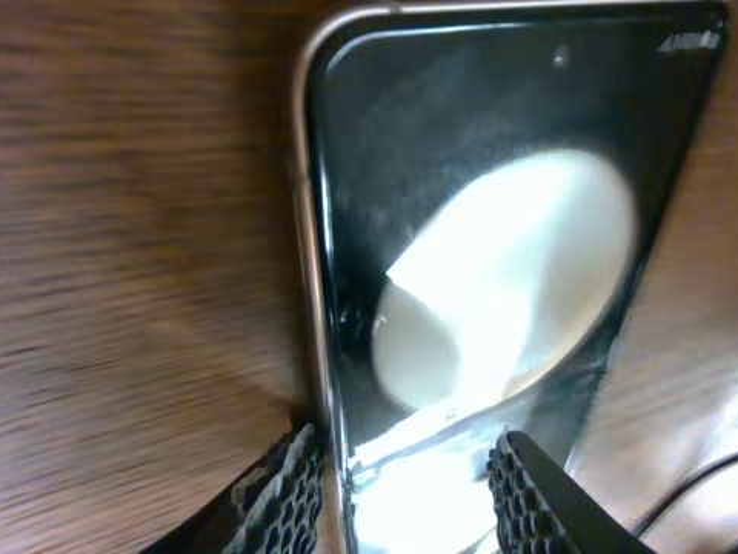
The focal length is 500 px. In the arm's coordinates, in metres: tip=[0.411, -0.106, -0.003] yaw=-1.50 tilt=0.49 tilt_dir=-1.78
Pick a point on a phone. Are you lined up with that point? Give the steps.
Phone: pixel (495, 116)
Where the gripper would land: (401, 439)
Offset right in the picture: about 0.013 m
Offset up in the picture: about 0.062 m
Picture right, in the arm's axes = (cos(yaw), sin(yaw)) = (cos(-1.50), sin(-1.50)) = (0.071, -0.997)
Picture up, in the arm's axes = (-sin(yaw), cos(yaw)) = (0.997, 0.071)
Move = offset right * picture right + offset up * picture up = 0.013 * (0.071, -0.997) + 0.062 * (0.997, 0.071) = (0.063, -0.009) m
Goal = tip + move = (0.411, -0.106) + (0.063, -0.009) = (0.474, -0.115) m
Distance to move = sqrt(0.063^2 + (-0.009)^2) = 0.064 m
Lined up (within 0.02 m)? 0.064 >= 0.02, so no
